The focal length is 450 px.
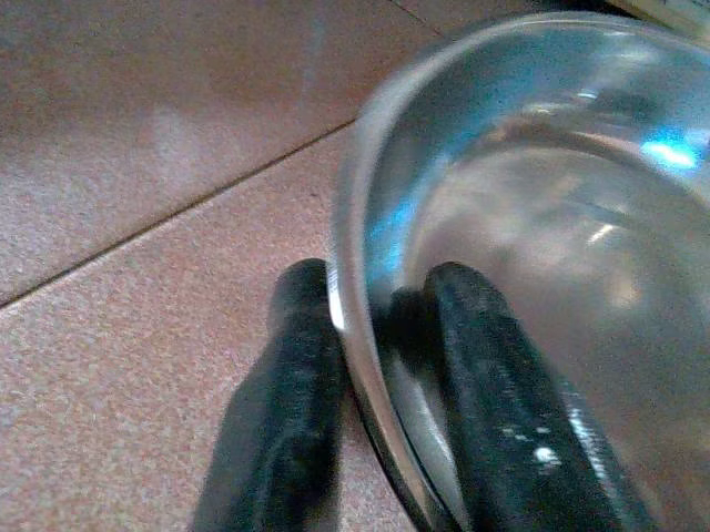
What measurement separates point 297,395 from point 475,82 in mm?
105

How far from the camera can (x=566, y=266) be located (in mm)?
139

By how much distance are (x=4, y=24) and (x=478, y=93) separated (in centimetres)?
14.9

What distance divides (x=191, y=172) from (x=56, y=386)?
2.64 inches

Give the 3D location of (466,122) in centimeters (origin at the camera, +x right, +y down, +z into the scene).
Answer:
(3.2, -4.3, 13.5)

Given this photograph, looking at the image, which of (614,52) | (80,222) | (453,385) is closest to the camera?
(453,385)

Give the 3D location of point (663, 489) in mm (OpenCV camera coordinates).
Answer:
(74, 54, 108)

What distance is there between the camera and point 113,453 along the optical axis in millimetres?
91

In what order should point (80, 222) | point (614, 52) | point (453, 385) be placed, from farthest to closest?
point (614, 52)
point (80, 222)
point (453, 385)

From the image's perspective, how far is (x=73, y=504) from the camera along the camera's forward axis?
8.5 centimetres

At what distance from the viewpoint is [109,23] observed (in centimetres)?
15.5

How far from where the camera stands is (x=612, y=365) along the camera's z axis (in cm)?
12.5

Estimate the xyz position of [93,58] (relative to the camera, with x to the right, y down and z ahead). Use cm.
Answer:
(-8.7, -6.8, 14.5)

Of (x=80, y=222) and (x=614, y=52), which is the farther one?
(x=614, y=52)

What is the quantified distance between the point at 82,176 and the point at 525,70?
0.427ft

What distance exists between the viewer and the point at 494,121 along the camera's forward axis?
0.462 feet

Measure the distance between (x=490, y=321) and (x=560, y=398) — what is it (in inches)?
0.59

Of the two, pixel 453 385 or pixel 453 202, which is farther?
pixel 453 202

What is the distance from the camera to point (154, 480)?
0.09 m

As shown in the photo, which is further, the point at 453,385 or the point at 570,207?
the point at 570,207

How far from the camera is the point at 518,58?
13.0 centimetres

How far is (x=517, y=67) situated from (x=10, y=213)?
0.14m

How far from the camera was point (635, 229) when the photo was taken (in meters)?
0.15
